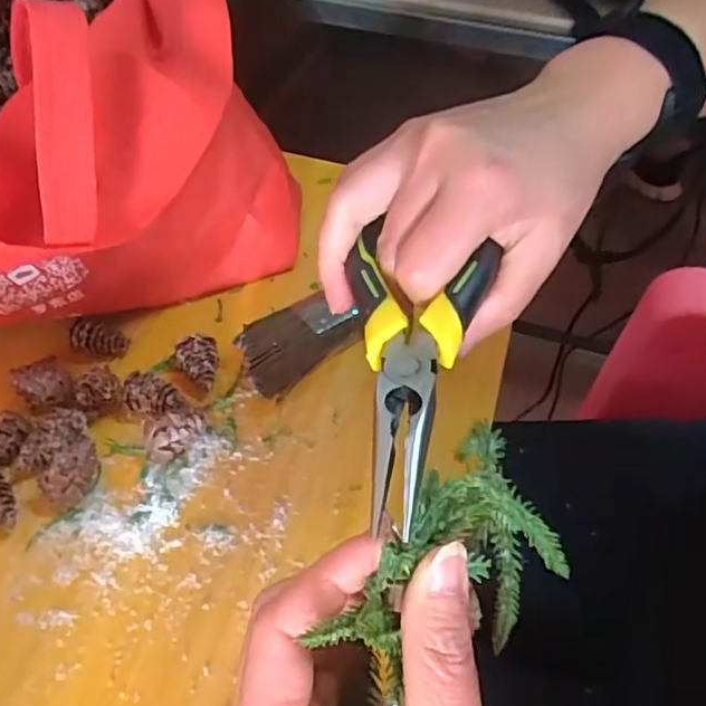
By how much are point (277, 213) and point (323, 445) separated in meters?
0.165

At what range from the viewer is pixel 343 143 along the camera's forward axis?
98.5cm

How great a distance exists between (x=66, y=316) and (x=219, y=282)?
0.093 meters

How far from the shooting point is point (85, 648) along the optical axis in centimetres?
28.4

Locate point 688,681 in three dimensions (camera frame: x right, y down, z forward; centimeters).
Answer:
(17.1, 16.6, 34.6)

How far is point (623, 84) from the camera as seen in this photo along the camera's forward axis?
0.838 ft

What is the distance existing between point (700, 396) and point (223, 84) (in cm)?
38.3

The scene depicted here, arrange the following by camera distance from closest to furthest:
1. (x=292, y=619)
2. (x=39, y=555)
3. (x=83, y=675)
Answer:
(x=292, y=619)
(x=83, y=675)
(x=39, y=555)

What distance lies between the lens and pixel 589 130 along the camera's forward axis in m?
0.248

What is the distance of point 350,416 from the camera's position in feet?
1.194

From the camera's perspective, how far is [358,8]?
2.137ft

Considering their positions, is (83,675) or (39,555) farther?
(39,555)

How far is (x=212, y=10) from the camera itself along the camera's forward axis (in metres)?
0.385

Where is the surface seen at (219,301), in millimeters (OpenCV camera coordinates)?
(-87, -35, 421)

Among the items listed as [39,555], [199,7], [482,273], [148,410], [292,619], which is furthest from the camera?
[199,7]

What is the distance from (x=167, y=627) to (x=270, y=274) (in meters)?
0.226

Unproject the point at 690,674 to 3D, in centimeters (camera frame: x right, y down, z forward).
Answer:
(17.3, 16.3, 34.7)

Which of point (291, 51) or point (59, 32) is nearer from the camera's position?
point (59, 32)

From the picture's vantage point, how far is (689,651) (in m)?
0.351

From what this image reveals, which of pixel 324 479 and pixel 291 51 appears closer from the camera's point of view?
pixel 324 479

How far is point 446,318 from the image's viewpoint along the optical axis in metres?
0.224

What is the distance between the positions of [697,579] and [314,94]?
2.411ft

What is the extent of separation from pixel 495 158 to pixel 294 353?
18.4 cm
